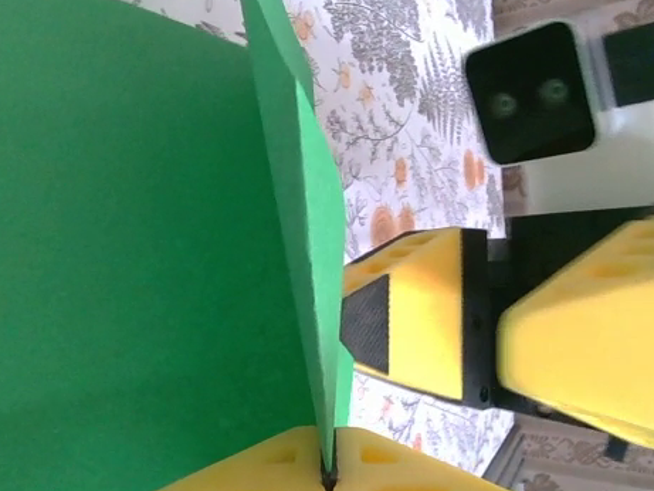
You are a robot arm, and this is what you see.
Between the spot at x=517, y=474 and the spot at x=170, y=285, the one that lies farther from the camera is the spot at x=517, y=474.
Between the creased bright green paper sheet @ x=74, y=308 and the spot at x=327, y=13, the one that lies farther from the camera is the spot at x=327, y=13.
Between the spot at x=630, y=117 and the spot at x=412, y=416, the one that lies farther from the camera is the spot at x=412, y=416.
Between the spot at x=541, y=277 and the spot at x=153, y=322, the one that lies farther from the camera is the spot at x=541, y=277.
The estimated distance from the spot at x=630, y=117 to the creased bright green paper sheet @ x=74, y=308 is 6.6 inches.
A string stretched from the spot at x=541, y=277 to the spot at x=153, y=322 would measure 4.9 inches.
